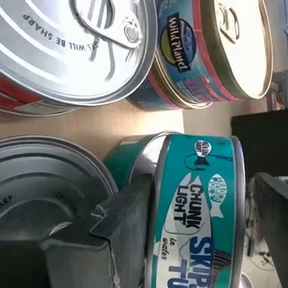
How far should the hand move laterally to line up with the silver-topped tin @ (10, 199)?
2.9 inches left
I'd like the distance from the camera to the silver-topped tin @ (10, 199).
about 3.7 inches
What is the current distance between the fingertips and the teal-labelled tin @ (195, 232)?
about 0.9 inches
